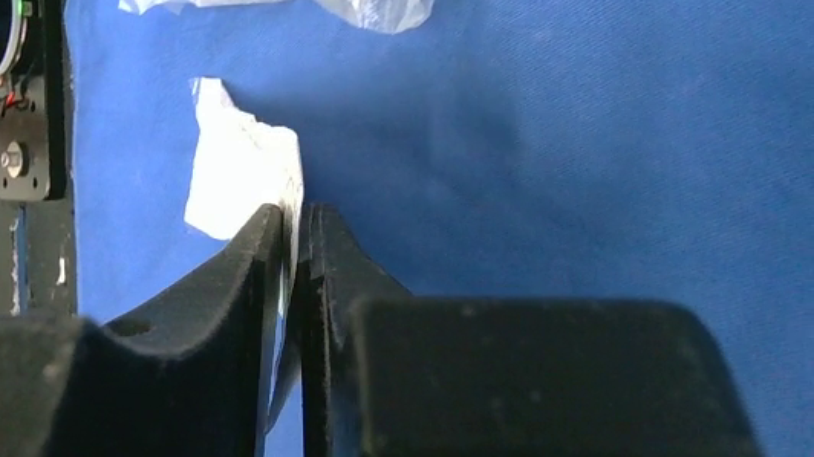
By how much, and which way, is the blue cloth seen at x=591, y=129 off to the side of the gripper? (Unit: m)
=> 0.065 right
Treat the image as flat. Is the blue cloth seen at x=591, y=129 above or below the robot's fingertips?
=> above
